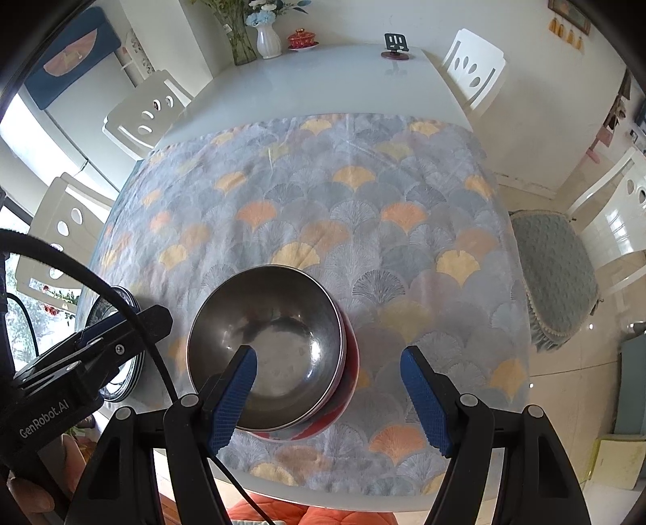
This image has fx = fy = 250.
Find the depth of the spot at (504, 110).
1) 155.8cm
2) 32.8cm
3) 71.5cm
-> 3) 71.5cm
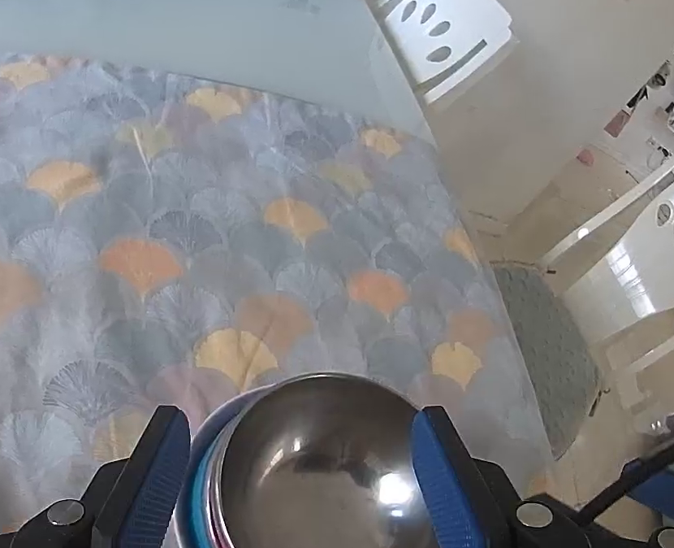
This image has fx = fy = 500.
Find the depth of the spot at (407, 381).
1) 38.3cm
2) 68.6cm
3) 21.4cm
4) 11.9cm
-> 1) 38.3cm
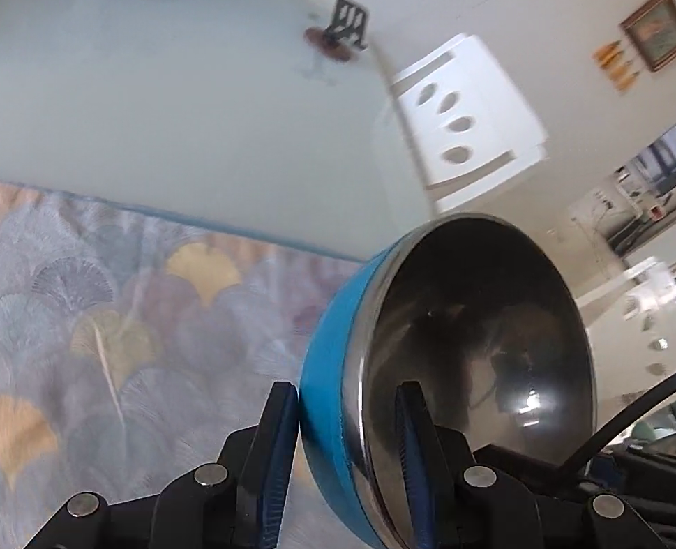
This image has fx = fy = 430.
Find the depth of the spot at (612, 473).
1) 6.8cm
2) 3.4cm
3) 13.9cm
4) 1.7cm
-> 3) 13.9cm
